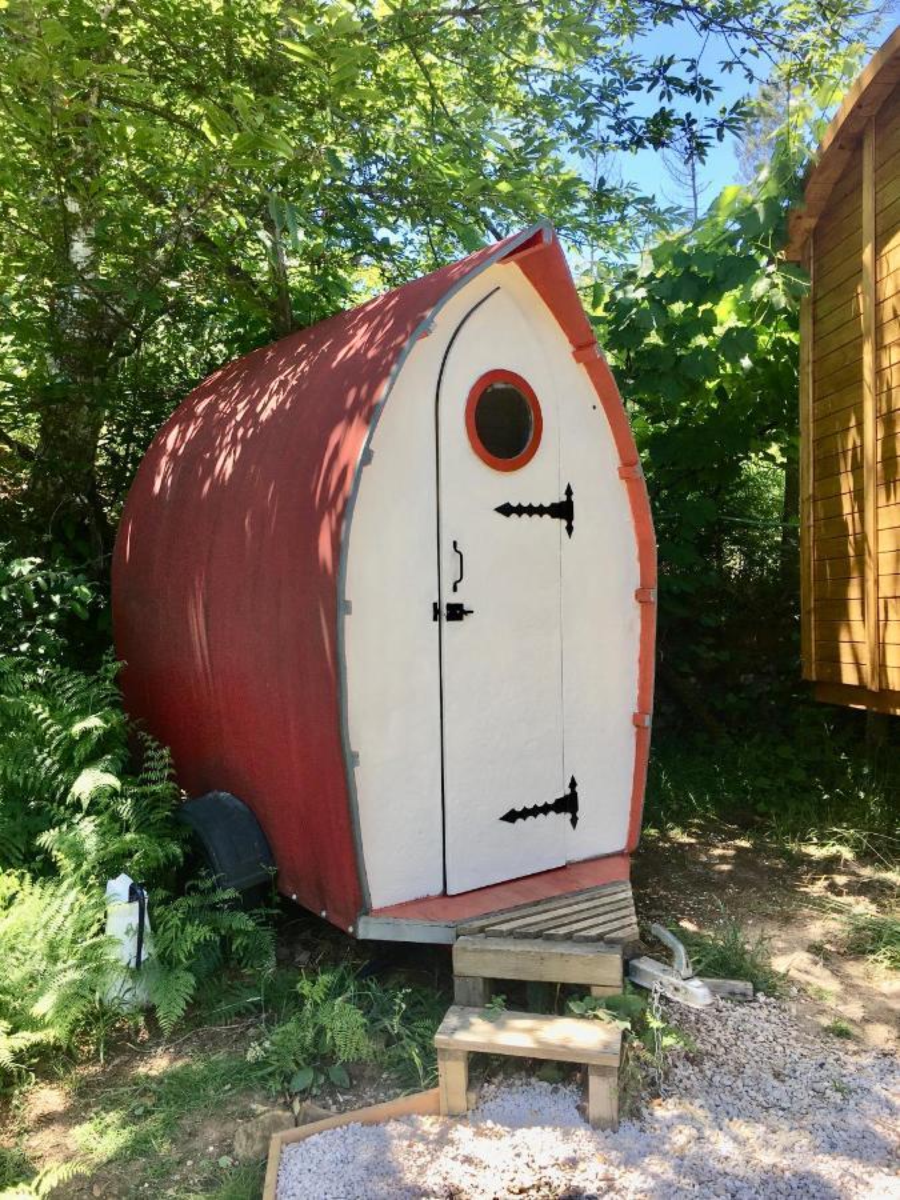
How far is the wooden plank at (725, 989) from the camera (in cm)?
371.1
